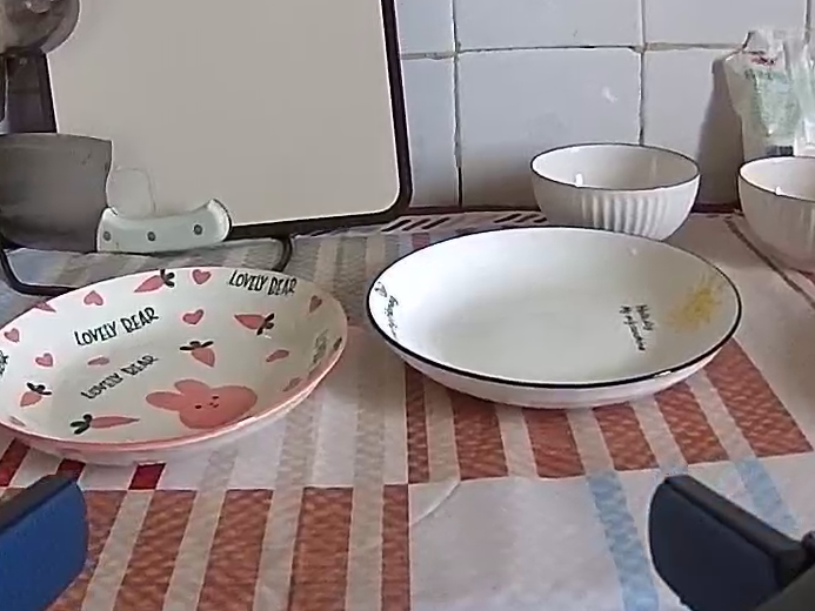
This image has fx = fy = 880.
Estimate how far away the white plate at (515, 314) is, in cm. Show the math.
Real size: about 19.6 cm
Edge pixels: (371, 317), (739, 317)
Size in the image = 739 - 371 = 368 px
Depth = focal length * real size / size in the image = 880 * 19.6 / 368 = 46.9 cm
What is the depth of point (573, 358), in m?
0.453
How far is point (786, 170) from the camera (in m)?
0.595
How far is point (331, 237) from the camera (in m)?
0.665
